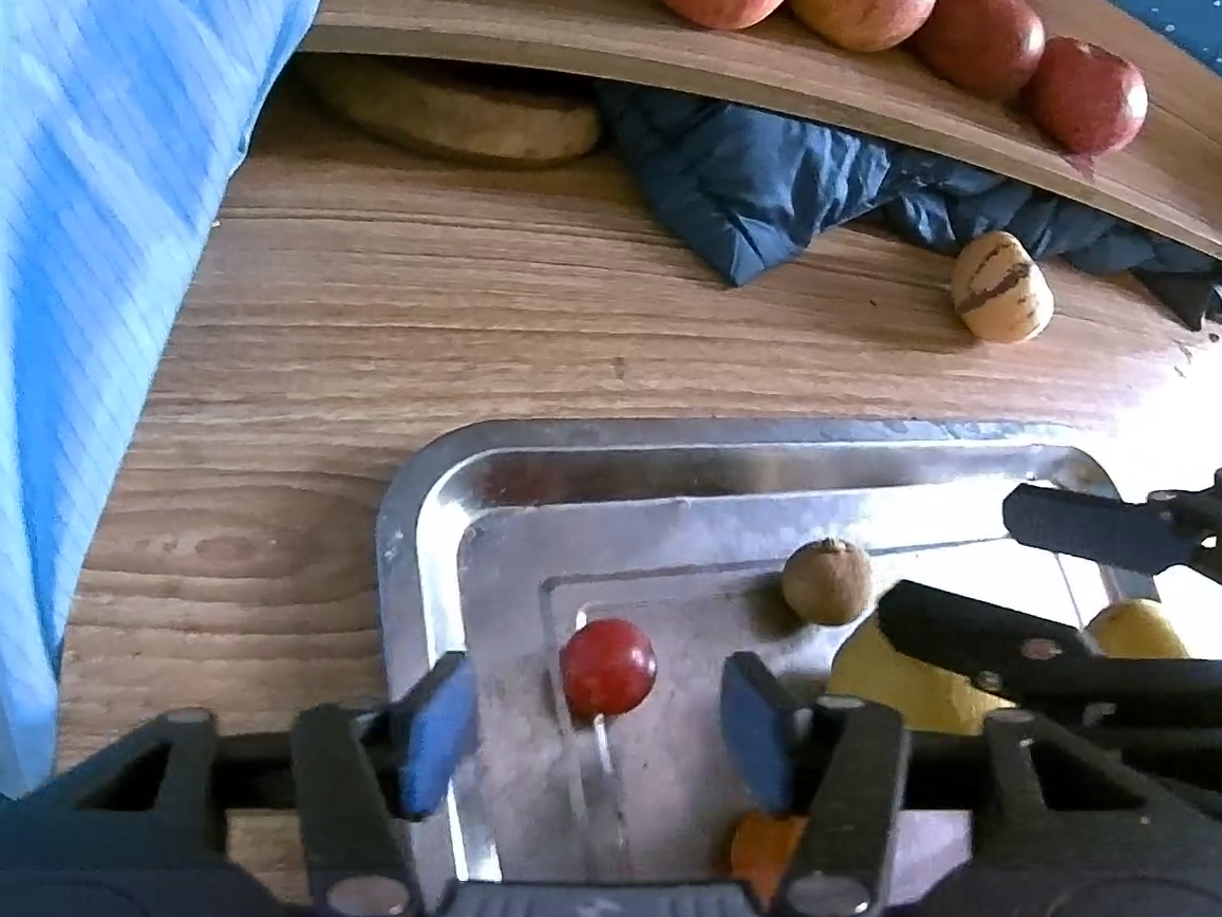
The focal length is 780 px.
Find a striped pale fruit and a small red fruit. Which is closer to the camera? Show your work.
Striped pale fruit: pixel (1002, 291), depth ≈ 29.4 cm
Small red fruit: pixel (608, 666), depth ≈ 18.9 cm
Comparison: 18.9 < 29.4
Closer: small red fruit
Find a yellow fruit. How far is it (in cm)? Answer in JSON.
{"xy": [897, 680], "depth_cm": 18.1}
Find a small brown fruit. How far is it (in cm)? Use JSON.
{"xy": [823, 580], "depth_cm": 21.5}
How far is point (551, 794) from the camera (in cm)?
18.6
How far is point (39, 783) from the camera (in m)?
0.148
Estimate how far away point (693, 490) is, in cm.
24.0
